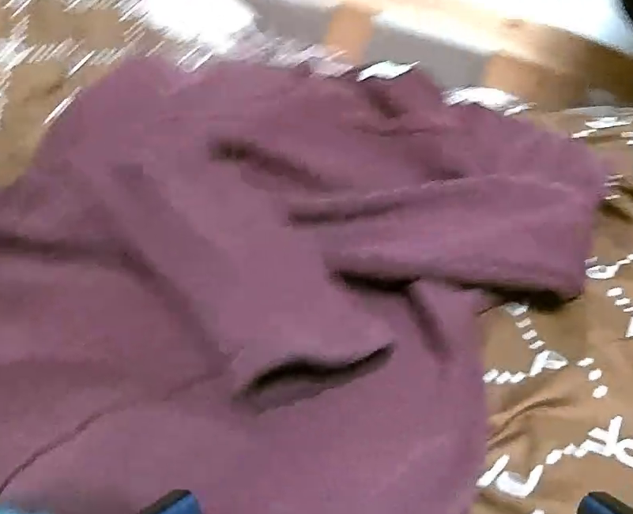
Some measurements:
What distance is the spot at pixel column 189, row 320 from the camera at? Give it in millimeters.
Roughly 283 millimeters from the viewpoint.

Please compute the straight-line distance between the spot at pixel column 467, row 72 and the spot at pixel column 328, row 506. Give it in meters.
Around 0.567 meters, point to point.

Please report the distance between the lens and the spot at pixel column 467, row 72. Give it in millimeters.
Roughly 643 millimeters from the viewpoint.

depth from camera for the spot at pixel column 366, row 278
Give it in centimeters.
Depth: 33.7 centimeters.

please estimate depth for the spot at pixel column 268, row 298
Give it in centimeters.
Close to 29.6 centimeters.

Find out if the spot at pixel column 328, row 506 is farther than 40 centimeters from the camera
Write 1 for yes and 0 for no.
0

